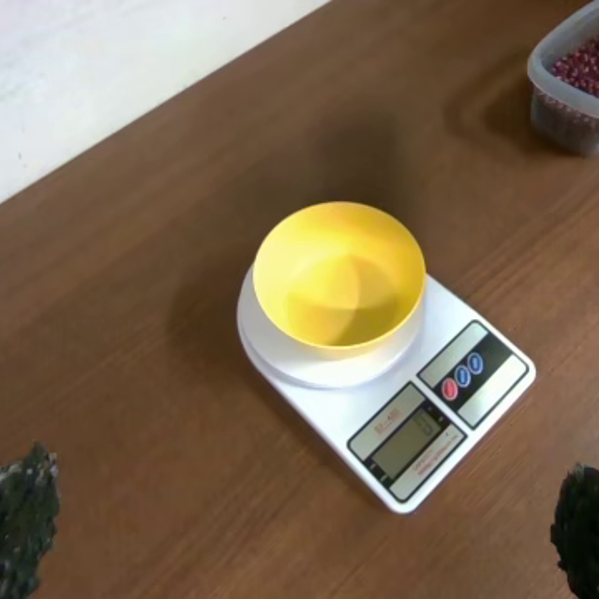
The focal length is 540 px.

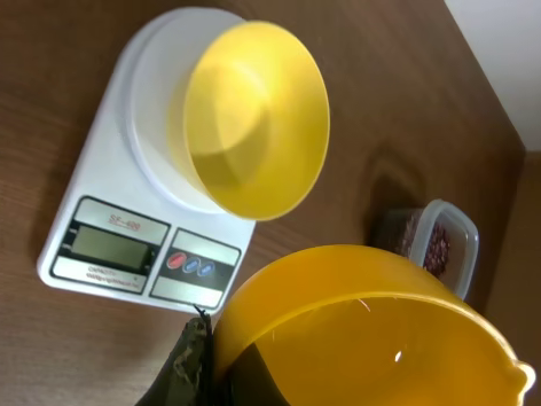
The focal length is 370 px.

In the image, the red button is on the left.
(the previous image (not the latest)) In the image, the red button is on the right.
